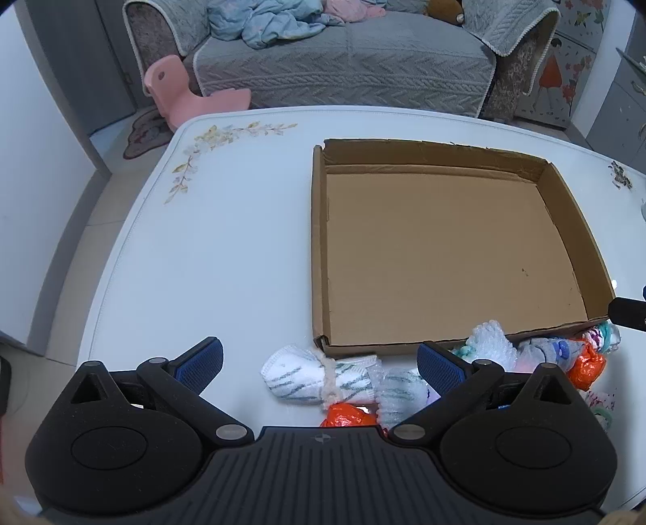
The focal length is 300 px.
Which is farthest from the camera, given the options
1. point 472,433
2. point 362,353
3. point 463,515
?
point 362,353

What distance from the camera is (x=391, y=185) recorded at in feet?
1.08

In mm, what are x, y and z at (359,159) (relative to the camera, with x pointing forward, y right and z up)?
(335, 27, 152)

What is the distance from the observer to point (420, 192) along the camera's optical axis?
323 mm

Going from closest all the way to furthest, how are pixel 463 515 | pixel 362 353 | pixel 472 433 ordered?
pixel 463 515
pixel 472 433
pixel 362 353

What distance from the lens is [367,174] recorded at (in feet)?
1.11

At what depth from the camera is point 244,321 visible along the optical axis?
10.16 inches

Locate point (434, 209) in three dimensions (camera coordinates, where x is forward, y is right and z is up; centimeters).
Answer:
(31.2, 10.6, 8.5)

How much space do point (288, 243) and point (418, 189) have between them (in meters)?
0.16

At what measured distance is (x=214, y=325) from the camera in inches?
10.13

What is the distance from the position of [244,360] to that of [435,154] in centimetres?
30.9

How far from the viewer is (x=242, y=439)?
0.199 feet

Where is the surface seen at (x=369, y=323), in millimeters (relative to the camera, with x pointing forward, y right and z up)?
(258, 28, -31)

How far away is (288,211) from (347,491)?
29.8cm

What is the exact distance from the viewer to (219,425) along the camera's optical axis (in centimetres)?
6.5

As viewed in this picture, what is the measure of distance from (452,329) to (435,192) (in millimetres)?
163

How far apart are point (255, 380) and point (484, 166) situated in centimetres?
36.4

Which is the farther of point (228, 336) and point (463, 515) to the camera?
point (228, 336)

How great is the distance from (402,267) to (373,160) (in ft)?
0.47

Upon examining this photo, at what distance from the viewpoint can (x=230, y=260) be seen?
28.7 cm

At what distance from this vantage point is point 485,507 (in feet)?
0.13

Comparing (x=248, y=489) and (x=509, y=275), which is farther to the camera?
(x=509, y=275)

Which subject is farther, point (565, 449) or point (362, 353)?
point (362, 353)
